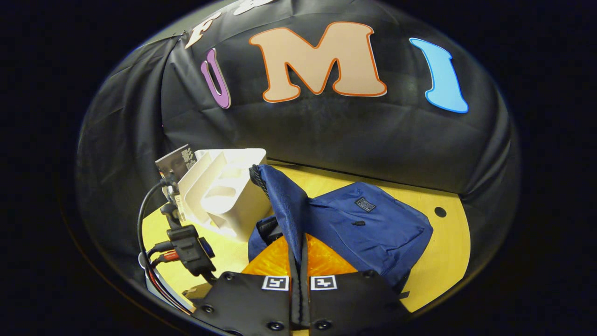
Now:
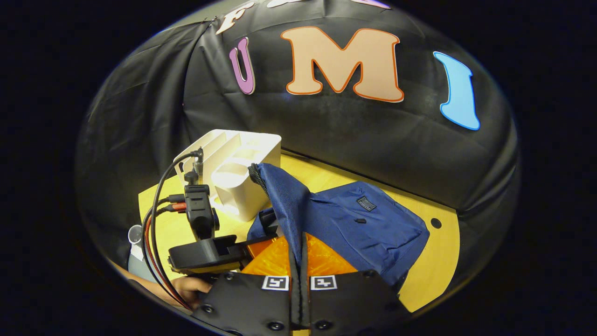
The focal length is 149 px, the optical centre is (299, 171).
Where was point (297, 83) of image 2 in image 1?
[273, 90]
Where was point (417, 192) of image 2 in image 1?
[416, 183]
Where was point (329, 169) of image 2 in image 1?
[321, 174]
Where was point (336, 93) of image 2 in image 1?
[316, 95]
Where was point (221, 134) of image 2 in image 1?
[205, 154]
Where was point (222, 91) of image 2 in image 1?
[199, 108]
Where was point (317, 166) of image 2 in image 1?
[309, 172]
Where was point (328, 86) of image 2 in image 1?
[306, 88]
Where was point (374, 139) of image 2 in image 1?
[363, 137]
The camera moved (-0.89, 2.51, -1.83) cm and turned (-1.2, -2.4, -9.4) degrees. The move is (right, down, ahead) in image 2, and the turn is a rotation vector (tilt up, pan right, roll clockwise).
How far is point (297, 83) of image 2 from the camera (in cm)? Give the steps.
Same point in image 1: (273, 90)
Lens distortion: too large to triangulate
Depth by eye ≈ 42.1 cm
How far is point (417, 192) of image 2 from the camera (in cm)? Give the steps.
Same point in image 1: (416, 183)
Lens distortion: too large to triangulate
Depth by eye ≈ 44.0 cm
